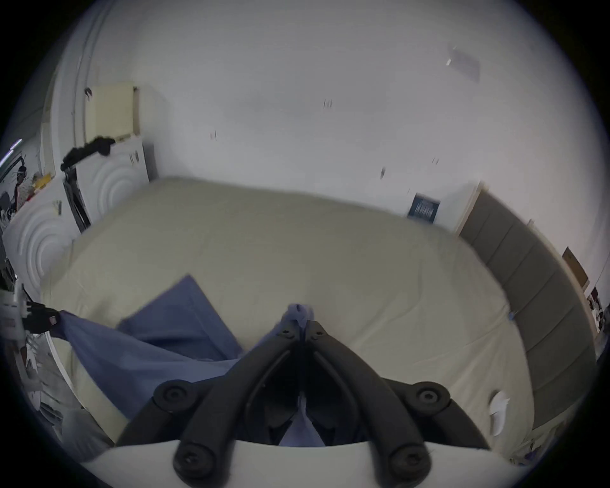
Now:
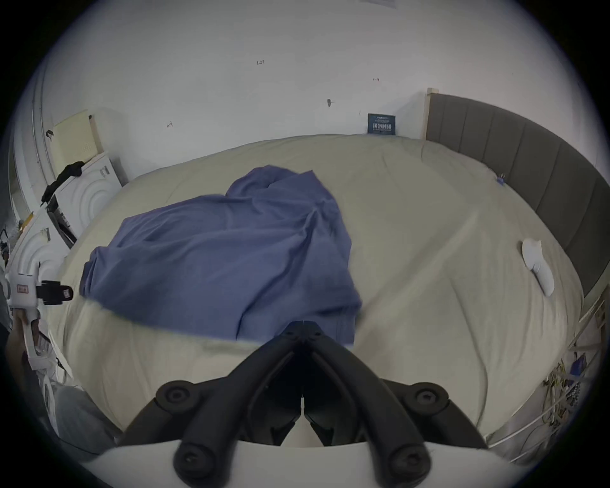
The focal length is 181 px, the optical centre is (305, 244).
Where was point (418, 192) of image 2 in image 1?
[437, 337]
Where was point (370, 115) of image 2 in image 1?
[416, 197]
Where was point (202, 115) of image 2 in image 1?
[250, 141]
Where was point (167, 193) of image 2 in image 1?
[196, 239]
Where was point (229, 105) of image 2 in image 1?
[281, 142]
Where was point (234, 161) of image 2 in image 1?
[274, 224]
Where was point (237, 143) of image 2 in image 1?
[278, 184]
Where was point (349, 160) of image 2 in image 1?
[389, 273]
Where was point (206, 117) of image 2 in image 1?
[254, 145]
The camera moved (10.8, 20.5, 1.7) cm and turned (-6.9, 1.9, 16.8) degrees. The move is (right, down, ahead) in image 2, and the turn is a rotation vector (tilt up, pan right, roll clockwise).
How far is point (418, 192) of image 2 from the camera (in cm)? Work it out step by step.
Match in image 1: (437, 337)
Lens distortion: too large to triangulate
Depth ≈ 34.6 cm
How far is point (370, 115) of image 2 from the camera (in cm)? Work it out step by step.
Match in image 1: (416, 197)
Lens distortion: too large to triangulate
Depth ≈ 81.8 cm
